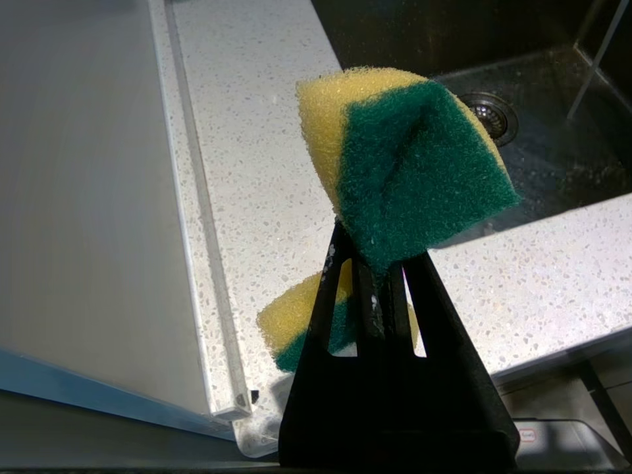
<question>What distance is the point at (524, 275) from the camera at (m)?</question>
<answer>approx. 0.32 m</answer>
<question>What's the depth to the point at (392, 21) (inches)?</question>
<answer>approx. 23 in</answer>
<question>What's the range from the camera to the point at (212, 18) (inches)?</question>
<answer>approx. 17 in</answer>
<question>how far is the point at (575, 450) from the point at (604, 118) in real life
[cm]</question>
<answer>approx. 68 cm</answer>
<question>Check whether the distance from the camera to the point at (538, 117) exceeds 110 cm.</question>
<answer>no</answer>
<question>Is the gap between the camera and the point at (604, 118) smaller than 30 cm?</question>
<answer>no</answer>
